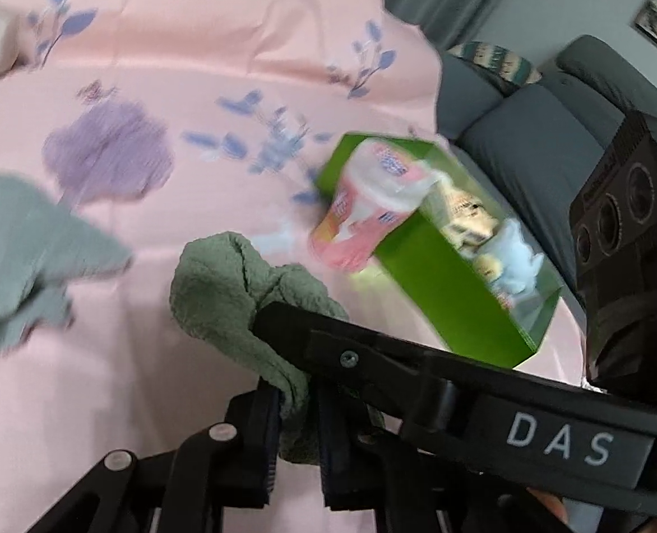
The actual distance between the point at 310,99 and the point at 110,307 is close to 0.474 m.
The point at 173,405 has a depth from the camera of 0.168 m.
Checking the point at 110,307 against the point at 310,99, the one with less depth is the point at 110,307.
